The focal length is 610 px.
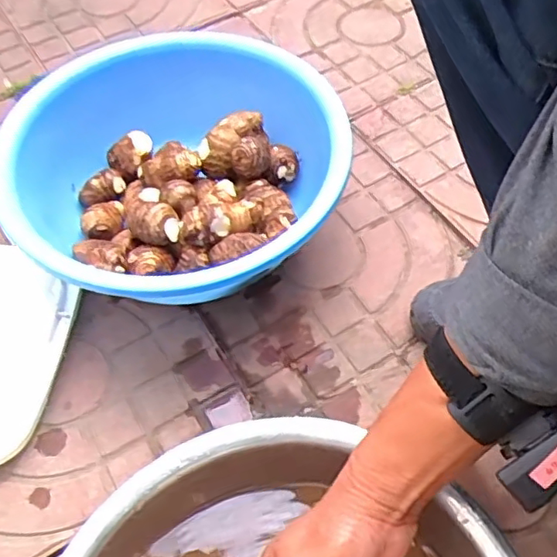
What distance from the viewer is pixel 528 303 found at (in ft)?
1.01

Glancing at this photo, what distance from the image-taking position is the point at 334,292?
0.66 m

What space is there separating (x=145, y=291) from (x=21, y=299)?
0.695 feet

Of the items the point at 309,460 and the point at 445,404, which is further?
the point at 309,460

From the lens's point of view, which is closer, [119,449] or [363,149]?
[119,449]

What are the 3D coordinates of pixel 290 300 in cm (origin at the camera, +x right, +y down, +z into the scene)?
(1.3, 2.4, 65.6)

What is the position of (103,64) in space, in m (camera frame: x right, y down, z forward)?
(-0.197, -0.242, 0.701)

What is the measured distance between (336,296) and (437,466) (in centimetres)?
31.5

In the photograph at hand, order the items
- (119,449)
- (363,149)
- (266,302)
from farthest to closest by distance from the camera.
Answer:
(363,149), (266,302), (119,449)

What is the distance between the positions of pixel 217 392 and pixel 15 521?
20.5cm

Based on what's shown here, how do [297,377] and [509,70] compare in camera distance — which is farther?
[297,377]

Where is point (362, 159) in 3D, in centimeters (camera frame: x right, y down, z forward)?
(10.7, -15.0, 76.4)

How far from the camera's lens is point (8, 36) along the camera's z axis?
3.087 ft

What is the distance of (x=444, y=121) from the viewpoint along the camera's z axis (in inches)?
31.20

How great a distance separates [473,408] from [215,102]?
577 mm

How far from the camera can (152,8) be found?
0.98 m

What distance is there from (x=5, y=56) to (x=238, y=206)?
1.732 feet

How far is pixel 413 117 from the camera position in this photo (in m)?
0.80

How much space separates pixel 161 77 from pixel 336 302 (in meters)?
0.35

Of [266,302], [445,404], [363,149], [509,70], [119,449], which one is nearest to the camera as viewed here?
[509,70]

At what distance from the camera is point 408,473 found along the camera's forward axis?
36.0 cm

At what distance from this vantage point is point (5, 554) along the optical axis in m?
0.53

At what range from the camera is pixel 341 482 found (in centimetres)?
38.4
